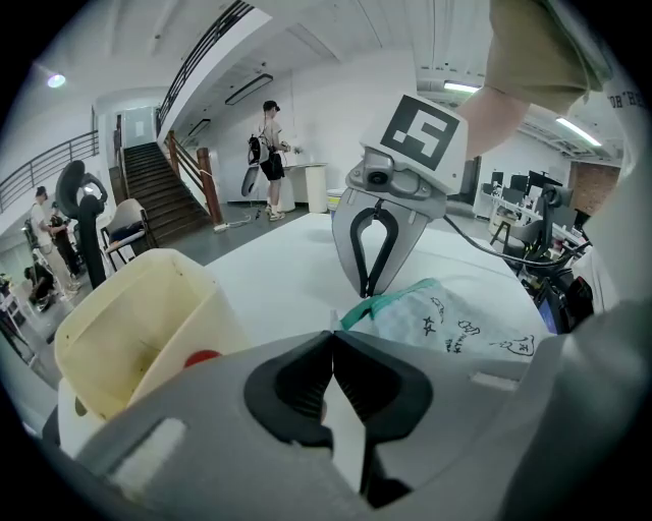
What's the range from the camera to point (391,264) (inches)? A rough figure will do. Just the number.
6
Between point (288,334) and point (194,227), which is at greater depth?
point (194,227)
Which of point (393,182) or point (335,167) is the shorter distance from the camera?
point (393,182)
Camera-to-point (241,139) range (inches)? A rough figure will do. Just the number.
98
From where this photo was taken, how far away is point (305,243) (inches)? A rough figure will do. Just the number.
14
